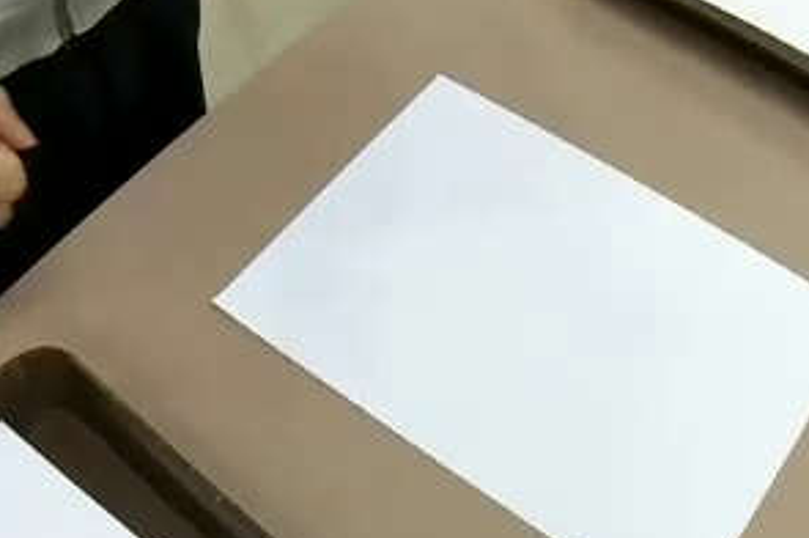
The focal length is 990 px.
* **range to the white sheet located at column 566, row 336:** 51.9 cm
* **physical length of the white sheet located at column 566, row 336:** 29.3 cm
